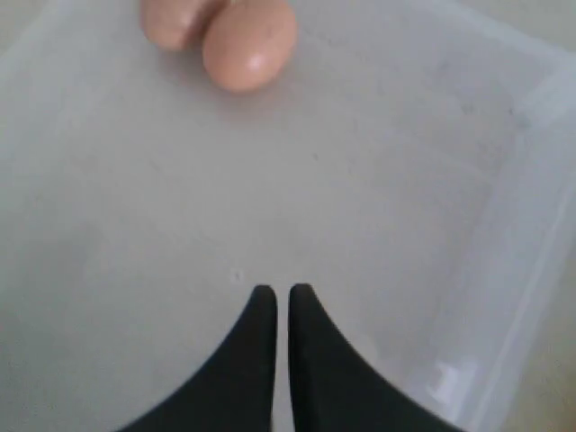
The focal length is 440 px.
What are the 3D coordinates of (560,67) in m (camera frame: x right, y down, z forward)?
(0.175, -0.083, 0.286)

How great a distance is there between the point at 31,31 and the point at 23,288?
149 mm

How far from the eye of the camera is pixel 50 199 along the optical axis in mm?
232

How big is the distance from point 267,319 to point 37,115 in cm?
21.3

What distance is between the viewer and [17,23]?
26.2 cm

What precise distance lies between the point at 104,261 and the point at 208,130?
0.089 metres

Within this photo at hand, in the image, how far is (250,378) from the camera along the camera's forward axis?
0.243ft

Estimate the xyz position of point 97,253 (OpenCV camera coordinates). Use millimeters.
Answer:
(-96, 28, 226)

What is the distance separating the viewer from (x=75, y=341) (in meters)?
0.213

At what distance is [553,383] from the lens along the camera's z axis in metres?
0.230

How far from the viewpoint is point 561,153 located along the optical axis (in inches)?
10.55

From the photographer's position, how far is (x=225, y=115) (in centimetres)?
25.6

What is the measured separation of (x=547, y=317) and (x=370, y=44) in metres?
0.186

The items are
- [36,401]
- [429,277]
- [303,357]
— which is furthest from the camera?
[429,277]

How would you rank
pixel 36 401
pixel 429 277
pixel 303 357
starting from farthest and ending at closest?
pixel 429 277 → pixel 36 401 → pixel 303 357

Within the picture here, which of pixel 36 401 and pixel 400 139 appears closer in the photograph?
pixel 36 401

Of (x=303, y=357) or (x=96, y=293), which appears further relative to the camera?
(x=96, y=293)

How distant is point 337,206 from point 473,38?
0.146 m

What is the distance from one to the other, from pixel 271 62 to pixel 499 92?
0.484 feet

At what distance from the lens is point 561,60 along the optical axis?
0.943 ft

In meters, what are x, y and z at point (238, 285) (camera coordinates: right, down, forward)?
(-0.025, 0.045, 0.228)

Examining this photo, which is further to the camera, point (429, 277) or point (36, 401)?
point (429, 277)

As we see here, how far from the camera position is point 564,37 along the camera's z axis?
293 millimetres
